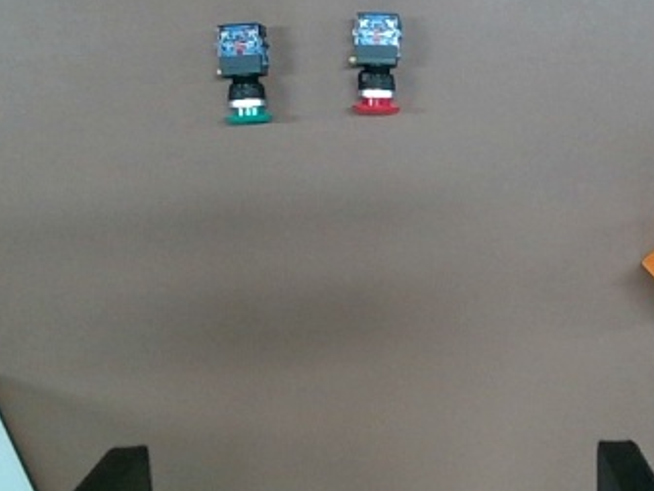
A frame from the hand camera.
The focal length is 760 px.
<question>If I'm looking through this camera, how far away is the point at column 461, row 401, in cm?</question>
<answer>Close to 67.0 centimetres.</answer>
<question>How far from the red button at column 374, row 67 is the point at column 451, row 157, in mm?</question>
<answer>Just about 98 millimetres.</answer>
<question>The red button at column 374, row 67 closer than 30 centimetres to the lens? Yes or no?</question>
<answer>no</answer>
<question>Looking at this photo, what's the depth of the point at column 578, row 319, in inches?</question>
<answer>The camera is 25.0 inches from the point at column 578, row 319.</answer>
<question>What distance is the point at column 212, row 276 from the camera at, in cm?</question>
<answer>Roughly 67.9 centimetres.</answer>
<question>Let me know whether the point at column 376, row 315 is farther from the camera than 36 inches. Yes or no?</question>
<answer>no</answer>
